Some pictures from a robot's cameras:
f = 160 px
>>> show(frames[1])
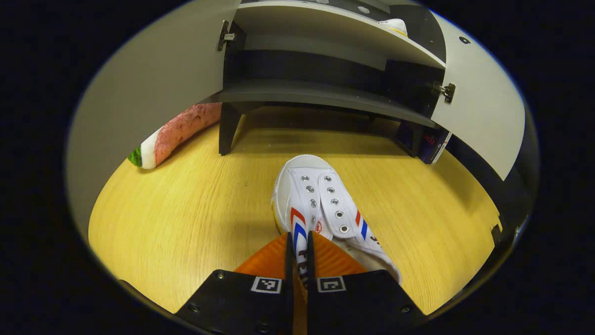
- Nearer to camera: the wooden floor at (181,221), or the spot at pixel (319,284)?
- the spot at pixel (319,284)
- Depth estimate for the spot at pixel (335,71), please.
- 437 mm
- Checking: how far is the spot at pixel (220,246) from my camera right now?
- 158 mm
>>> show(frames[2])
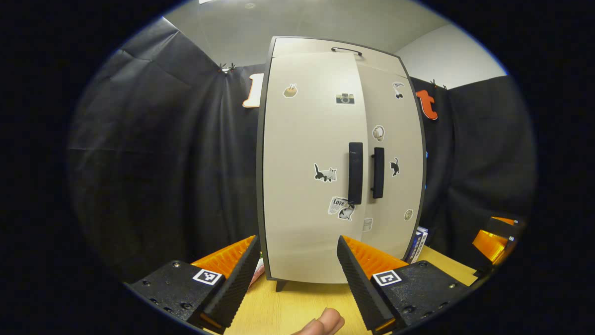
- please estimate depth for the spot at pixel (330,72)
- 340 mm
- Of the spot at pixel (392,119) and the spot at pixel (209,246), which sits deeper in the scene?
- the spot at pixel (209,246)
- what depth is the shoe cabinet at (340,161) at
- 338 mm
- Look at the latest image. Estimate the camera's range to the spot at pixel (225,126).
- 827 mm
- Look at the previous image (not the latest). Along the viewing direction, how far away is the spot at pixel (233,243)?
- 164 mm
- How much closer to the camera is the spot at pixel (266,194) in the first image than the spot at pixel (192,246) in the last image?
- 303 mm
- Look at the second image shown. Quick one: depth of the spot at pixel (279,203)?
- 369 mm
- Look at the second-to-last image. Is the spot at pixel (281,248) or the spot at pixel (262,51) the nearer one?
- the spot at pixel (281,248)
